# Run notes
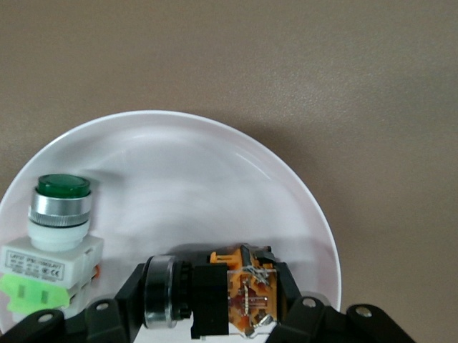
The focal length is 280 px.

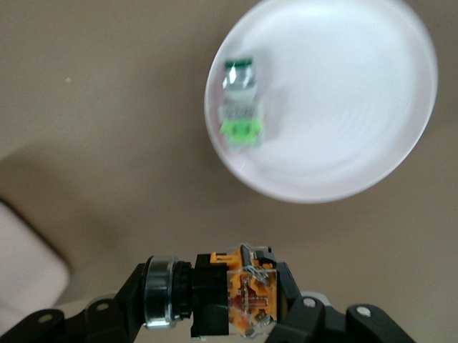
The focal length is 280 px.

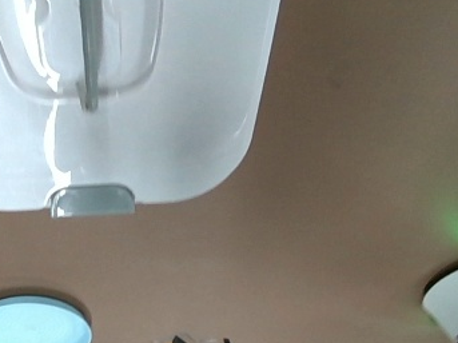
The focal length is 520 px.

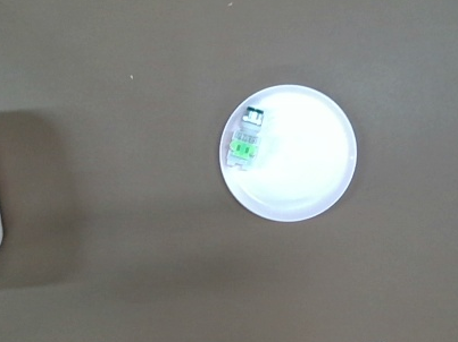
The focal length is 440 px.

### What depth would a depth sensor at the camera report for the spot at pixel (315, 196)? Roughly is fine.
It's 61 centimetres away.

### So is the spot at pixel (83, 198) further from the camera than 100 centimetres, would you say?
No

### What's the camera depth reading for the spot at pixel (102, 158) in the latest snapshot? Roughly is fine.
About 64 centimetres from the camera.

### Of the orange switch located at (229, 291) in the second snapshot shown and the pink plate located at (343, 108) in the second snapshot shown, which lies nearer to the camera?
That's the orange switch.

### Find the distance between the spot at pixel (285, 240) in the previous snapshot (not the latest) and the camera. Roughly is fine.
Around 71 centimetres.

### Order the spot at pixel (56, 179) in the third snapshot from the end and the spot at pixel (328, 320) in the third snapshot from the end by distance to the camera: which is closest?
The spot at pixel (328, 320) in the third snapshot from the end is nearer the lens.

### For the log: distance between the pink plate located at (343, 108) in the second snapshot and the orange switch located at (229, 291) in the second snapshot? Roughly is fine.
19 centimetres

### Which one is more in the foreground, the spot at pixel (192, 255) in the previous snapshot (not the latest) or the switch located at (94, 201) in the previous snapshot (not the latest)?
That would be the switch located at (94, 201) in the previous snapshot (not the latest).

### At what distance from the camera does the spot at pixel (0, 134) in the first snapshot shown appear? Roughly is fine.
The camera is 15 centimetres from the spot at pixel (0, 134) in the first snapshot shown.

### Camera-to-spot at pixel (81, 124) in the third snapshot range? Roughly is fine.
Maybe 33 centimetres.

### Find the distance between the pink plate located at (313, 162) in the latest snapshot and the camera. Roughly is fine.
Depth: 60 centimetres.

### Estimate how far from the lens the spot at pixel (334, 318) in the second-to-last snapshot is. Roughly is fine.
Around 86 centimetres.

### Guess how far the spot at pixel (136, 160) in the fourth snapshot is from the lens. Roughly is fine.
I'd estimate 64 centimetres.

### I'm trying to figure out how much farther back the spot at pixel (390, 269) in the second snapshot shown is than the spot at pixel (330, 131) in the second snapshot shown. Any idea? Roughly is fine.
It's 7 centimetres deeper.

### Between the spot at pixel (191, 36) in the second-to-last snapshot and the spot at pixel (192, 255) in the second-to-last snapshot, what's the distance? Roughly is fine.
Looks like 42 centimetres.

